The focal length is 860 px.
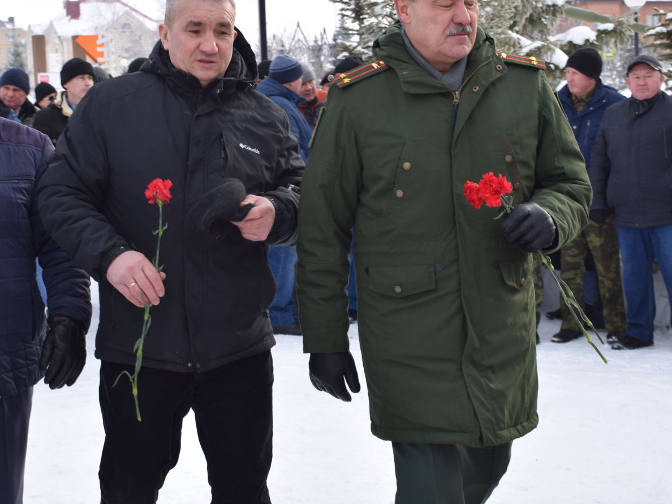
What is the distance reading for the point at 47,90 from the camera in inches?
371

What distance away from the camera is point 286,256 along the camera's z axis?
7391 millimetres

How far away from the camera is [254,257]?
2937 mm

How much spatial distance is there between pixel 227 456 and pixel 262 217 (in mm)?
829

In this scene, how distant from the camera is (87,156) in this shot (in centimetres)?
276

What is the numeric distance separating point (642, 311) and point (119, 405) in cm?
546

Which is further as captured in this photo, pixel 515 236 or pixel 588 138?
pixel 588 138

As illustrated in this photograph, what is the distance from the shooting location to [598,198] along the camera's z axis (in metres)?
7.26

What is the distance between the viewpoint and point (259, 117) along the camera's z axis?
9.79 feet

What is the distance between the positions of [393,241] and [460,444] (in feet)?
2.14

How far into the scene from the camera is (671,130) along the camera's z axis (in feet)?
23.0

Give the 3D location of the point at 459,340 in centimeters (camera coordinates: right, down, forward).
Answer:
(38, 27, 272)

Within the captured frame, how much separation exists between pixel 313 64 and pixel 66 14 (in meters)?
36.5

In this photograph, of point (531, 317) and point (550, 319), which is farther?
point (550, 319)

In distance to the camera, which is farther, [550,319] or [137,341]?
[550,319]

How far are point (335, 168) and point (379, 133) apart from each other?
18cm

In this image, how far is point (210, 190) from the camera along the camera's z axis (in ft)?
8.92

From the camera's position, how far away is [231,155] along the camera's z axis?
9.25 ft

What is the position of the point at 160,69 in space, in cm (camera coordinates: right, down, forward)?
(-59, -62, 285)

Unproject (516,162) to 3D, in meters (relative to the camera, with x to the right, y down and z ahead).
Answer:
(0.58, -0.29, 2.79)

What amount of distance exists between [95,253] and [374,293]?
0.89 metres
